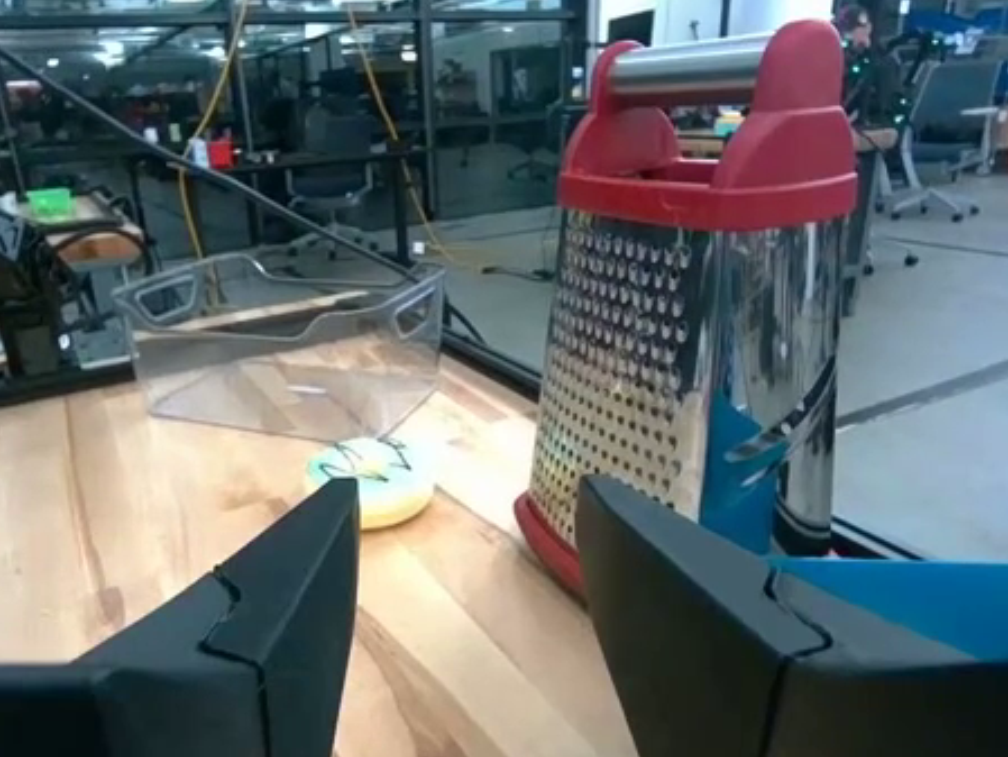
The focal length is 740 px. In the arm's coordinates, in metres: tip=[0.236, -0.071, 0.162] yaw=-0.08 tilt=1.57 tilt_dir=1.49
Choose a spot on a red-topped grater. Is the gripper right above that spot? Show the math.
Red-topped grater: at (710, 286)
Spot straight below the gripper: below the image
Offset right in the image ~ 0.097 m
Offset up in the image ~ 0.173 m
Image right, in the arm's axes = (cos(yaw), sin(yaw)) = (cos(-0.08), sin(-0.08)) = (0.997, -0.080)
Image up, in the arm's axes = (-sin(yaw), cos(yaw)) = (0.080, 0.997)
Move = offset right * image right + offset up * image up = 0.097 * (0.997, -0.080) + 0.173 * (0.080, 0.997) = (0.111, 0.165) m
New position = tip + move = (0.236, -0.071) + (0.111, 0.165) = (0.347, 0.094) m
Distance to move = sqrt(0.111**2 + 0.165**2) = 0.199 m
Lined up (within 0.02 m)? 0.199 >= 0.02, so no
